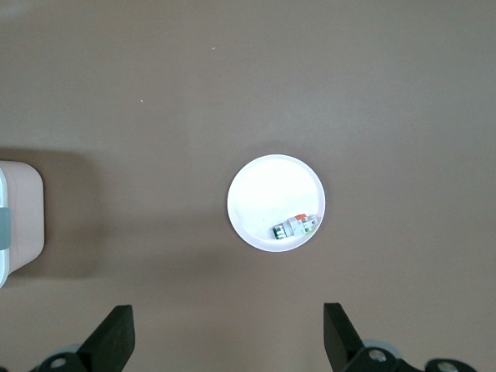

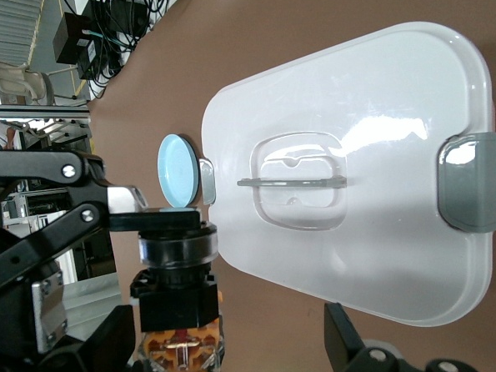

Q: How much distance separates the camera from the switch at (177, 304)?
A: 142 mm.
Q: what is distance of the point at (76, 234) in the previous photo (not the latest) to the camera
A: 640 mm.
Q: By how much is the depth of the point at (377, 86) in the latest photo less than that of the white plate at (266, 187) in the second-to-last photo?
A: 364 mm.
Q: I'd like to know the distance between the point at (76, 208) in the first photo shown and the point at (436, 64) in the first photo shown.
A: 743 mm.
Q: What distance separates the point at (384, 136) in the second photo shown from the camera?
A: 253 mm.
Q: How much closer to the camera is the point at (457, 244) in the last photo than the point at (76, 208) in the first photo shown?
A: 415 mm.
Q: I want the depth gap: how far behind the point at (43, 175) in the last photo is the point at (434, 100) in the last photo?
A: 74 mm.
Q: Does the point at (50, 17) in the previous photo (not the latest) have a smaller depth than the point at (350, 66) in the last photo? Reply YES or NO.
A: NO.
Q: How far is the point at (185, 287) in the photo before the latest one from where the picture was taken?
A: 643 mm.
